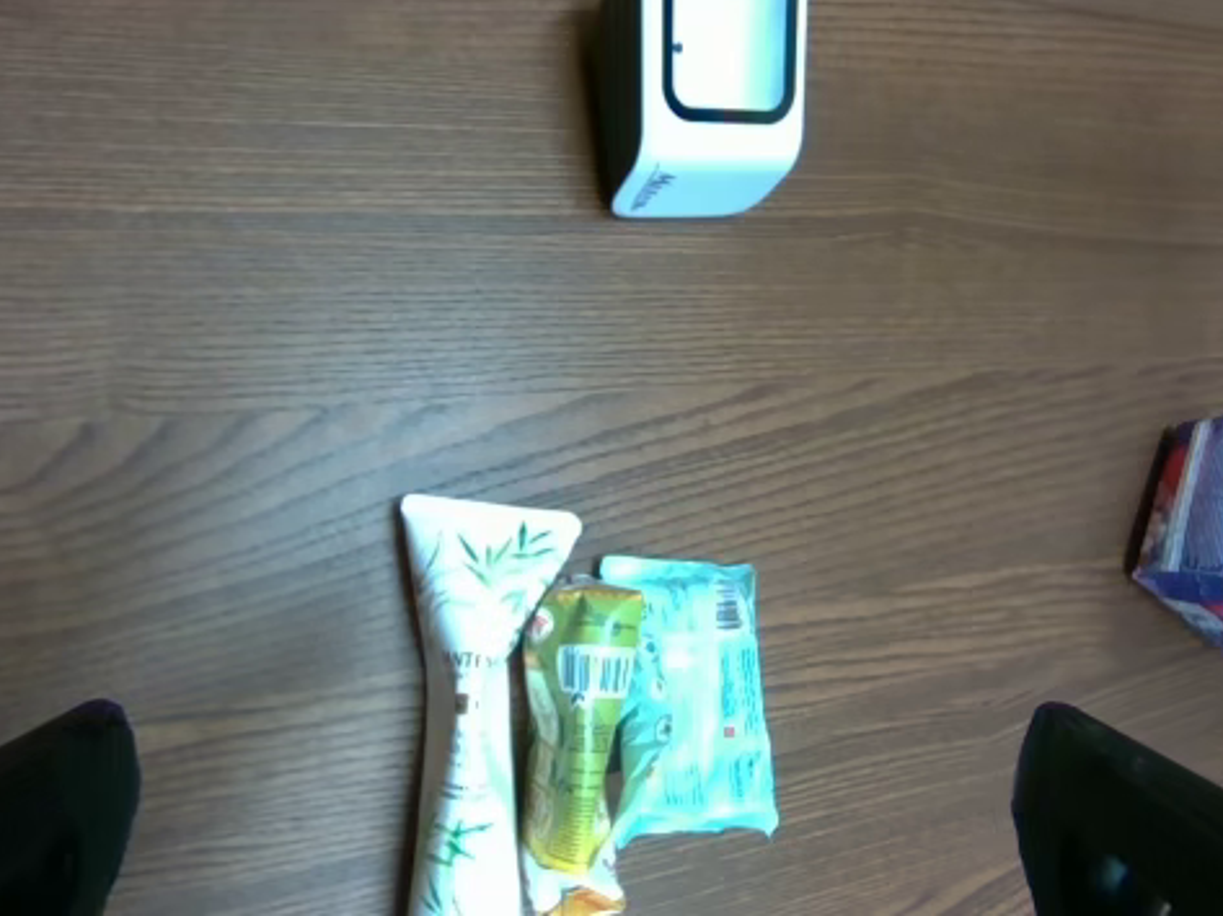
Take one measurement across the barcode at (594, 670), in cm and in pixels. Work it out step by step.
True size ≈ 3.0 cm
Edges: (558, 668), (630, 673)
Apparent size = √((630 − 558)² + (673 − 668)²) = 72 px
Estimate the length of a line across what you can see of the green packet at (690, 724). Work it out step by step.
True size ≈ 12.3 cm
Edges: (682, 561), (696, 832)
Apparent size = √((696 − 682)² + (832 − 561)²) = 271 px
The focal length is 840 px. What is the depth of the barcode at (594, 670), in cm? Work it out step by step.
Distance = focal length × true size ÷ apparent size = 840 × 3.0 ÷ 72 = 35.0 cm
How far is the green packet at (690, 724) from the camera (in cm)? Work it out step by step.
Distance = focal length × true size ÷ apparent size = 840 × 12.3 ÷ 271 = 38.1 cm
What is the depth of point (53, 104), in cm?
35.1
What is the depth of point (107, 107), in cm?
35.9
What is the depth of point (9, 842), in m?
0.07
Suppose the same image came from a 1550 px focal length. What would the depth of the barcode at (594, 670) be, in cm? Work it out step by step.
Distance = focal length × true size ÷ apparent size = 1550 × 3.0 ÷ 72 = 64.6 cm
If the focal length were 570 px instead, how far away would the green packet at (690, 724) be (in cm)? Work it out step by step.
Distance = focal length × true size ÷ apparent size = 570 × 12.3 ÷ 271 = 25.9 cm
